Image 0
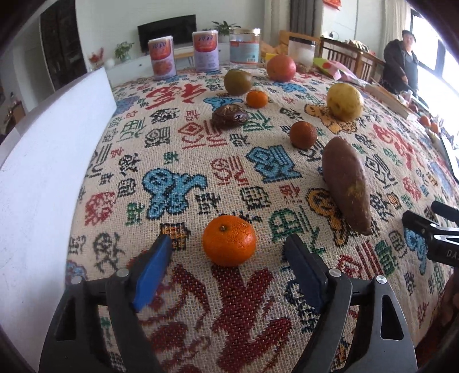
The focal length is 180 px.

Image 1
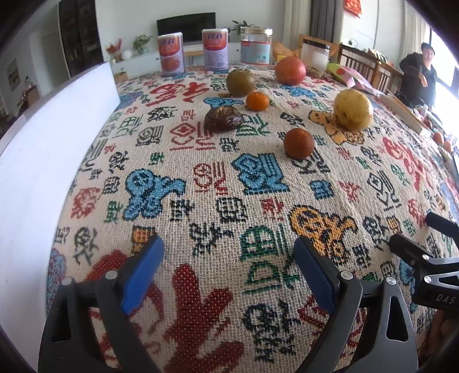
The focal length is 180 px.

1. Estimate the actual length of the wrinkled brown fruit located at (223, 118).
44 millimetres
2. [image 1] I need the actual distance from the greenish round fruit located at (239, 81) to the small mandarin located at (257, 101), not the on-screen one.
52 millimetres
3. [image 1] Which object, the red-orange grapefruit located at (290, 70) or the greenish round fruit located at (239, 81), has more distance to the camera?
the red-orange grapefruit
